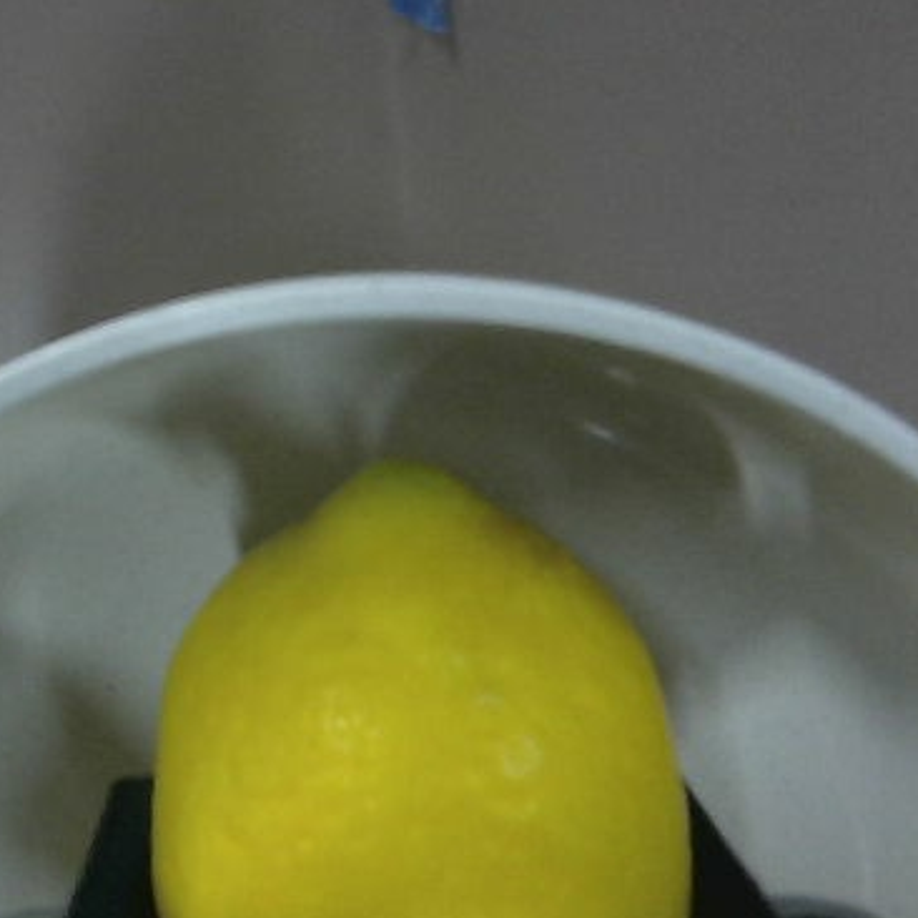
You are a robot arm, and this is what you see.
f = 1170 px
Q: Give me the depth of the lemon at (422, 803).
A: 11.3 centimeters
